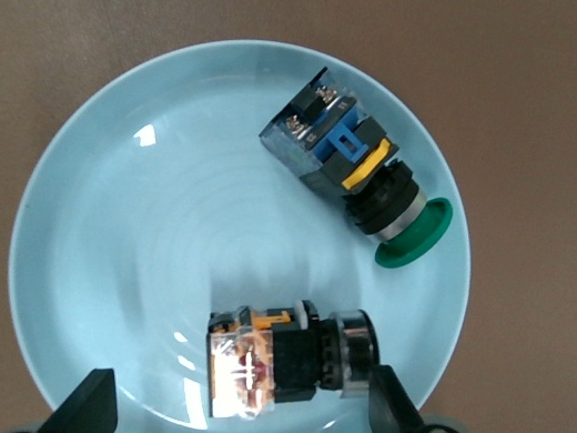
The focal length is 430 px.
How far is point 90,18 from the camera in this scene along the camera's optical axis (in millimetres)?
174

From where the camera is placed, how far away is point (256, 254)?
0.618 ft

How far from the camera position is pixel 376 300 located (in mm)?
199

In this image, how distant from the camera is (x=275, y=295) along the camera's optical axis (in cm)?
19.1

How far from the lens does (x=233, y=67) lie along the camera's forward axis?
0.570ft

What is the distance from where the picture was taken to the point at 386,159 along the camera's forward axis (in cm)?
15.8

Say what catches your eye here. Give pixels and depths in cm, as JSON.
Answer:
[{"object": "blue plate", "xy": [113, 242], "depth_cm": 17.6}, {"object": "orange switch", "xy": [274, 359], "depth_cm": 16.2}]

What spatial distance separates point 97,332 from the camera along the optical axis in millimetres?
177

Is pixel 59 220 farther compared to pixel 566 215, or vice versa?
pixel 566 215

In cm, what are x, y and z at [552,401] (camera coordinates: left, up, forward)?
(-13.3, -9.4, 22.2)

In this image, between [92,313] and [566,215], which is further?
[566,215]

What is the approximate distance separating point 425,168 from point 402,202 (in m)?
0.03

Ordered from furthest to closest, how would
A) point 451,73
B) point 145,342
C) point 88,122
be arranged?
point 451,73 > point 145,342 > point 88,122

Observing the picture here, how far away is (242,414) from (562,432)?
0.17 meters

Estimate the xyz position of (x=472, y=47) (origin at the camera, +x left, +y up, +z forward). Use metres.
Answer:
(-0.087, 0.080, 0.205)

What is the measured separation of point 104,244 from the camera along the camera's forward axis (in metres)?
0.18

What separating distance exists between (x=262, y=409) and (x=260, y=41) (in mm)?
141

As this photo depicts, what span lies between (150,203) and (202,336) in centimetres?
6.2
